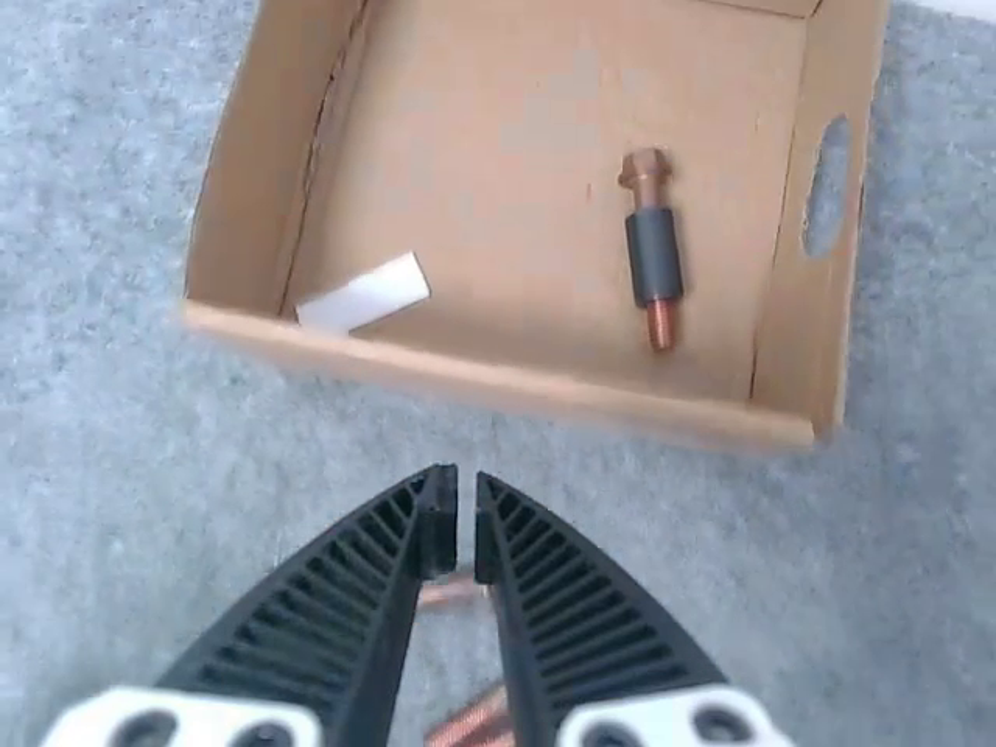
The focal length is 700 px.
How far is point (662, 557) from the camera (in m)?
0.251
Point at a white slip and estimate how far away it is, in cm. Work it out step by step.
Position in the image: (361, 294)
Edge pixels: (352, 279), (371, 322)
Apparent size = √((371 − 352)² + (322 − 279)²) = 47 px
Physical size ≈ 1.8 cm
Depth = focal length × physical size / apparent size = 700 × 1.8 / 47 = 26.8 cm
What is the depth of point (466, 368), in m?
0.196
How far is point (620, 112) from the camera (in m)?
0.279
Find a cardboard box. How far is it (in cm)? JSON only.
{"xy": [469, 382], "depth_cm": 19.6}
